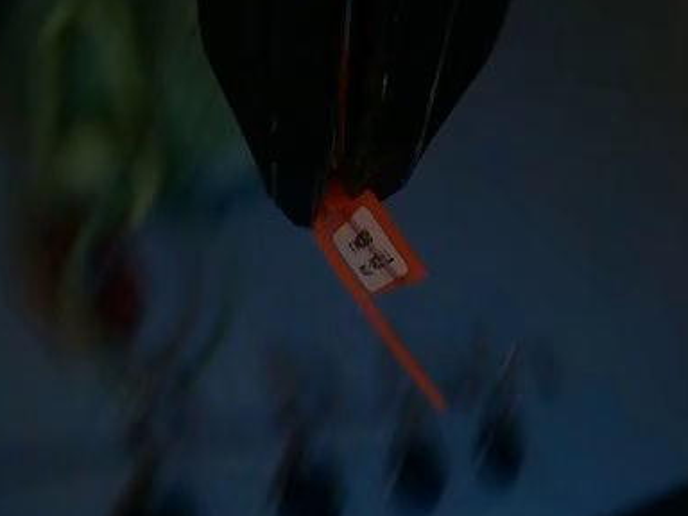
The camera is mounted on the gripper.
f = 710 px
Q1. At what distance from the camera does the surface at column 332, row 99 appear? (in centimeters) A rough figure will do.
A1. 8

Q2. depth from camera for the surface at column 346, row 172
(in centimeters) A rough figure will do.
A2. 9

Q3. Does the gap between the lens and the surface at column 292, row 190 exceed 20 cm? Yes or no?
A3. No

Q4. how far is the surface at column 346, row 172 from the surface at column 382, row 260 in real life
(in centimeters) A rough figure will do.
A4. 2

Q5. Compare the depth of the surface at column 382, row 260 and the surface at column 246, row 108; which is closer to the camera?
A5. surface at column 246, row 108

